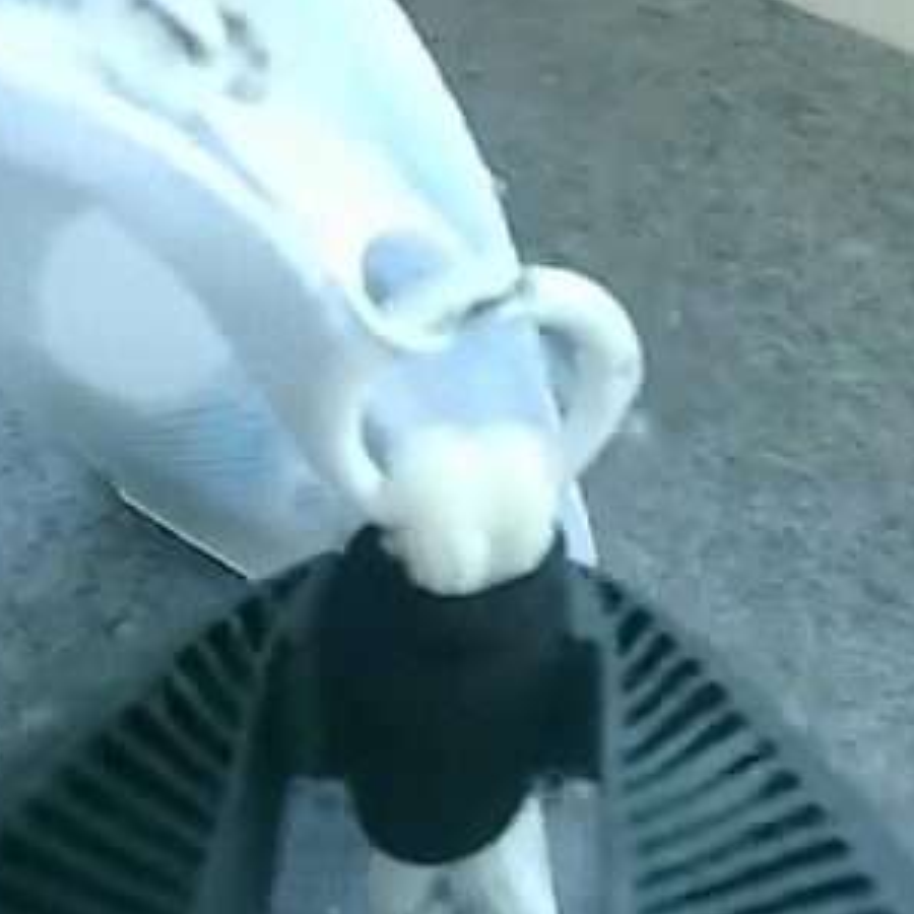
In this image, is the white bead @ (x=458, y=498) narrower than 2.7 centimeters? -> yep
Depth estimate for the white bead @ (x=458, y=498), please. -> ~4.4 inches
